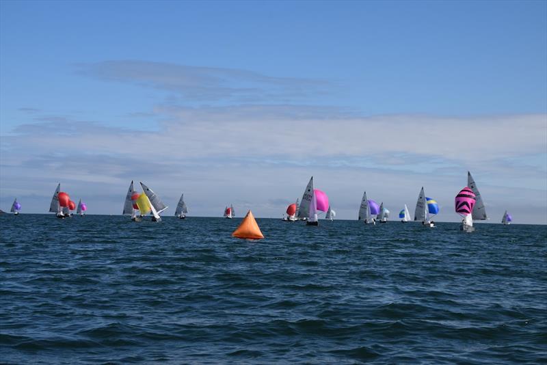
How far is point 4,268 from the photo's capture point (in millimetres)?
28859

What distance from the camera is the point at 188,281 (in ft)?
83.0

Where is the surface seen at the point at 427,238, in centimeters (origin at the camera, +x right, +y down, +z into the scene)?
(1966, 723, 7362)

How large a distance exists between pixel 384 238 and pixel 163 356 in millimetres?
62961

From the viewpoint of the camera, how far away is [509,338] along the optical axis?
16016 mm

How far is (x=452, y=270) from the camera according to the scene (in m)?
33.1

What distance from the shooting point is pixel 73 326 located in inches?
633

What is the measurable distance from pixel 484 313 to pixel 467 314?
637 millimetres

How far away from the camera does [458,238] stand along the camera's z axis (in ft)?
252

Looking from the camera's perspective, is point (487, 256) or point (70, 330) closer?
point (70, 330)

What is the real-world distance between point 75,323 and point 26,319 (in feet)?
5.53

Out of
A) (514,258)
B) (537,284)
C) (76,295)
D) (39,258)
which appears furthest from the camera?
(514,258)

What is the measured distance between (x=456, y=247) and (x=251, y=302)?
40576mm

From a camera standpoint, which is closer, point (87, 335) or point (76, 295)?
point (87, 335)

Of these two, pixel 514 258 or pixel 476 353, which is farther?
pixel 514 258

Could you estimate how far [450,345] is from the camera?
14992 mm

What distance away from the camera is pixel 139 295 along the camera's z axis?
70.3 feet

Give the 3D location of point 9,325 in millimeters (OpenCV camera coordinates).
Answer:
(-7422, 4004, 16141)

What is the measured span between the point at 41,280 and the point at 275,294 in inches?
411

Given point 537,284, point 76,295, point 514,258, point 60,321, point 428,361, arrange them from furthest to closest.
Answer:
point 514,258, point 537,284, point 76,295, point 60,321, point 428,361

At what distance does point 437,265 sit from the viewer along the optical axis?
35.8 m

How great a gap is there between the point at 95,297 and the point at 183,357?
866 cm

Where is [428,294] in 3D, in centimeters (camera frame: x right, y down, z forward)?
(629, 454, 2336)
